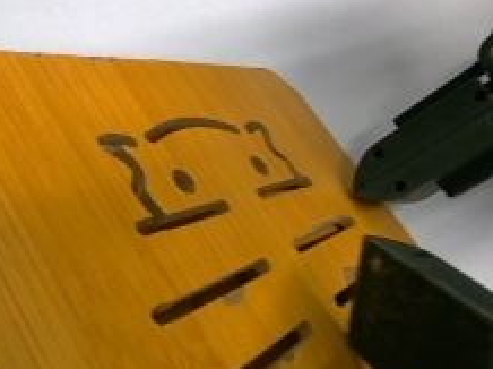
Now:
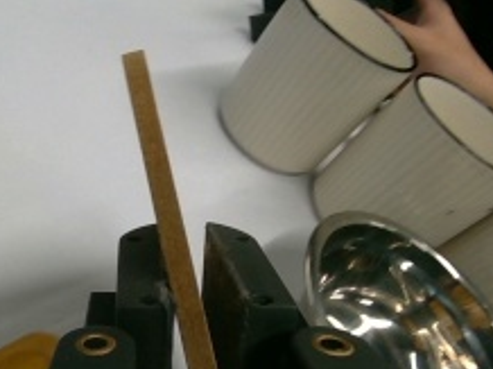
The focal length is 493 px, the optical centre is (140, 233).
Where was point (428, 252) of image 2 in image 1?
out of view
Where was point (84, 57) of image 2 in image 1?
out of view
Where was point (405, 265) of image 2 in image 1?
out of view
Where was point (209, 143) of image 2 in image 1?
out of view
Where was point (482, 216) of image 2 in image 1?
out of view
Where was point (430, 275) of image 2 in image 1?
out of view
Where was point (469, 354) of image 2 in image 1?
out of view
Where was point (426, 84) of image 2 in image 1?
out of view
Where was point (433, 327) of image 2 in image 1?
out of view
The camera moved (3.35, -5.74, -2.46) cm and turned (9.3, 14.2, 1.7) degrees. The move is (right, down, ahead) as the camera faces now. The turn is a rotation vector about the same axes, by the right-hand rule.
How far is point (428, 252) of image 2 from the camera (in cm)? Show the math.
Same point in image 1: out of view, so can't triangulate
Depth by eye ≈ 27.1 cm
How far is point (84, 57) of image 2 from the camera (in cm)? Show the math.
Same point in image 1: out of view, so can't triangulate
Depth by eye ≈ 32.5 cm
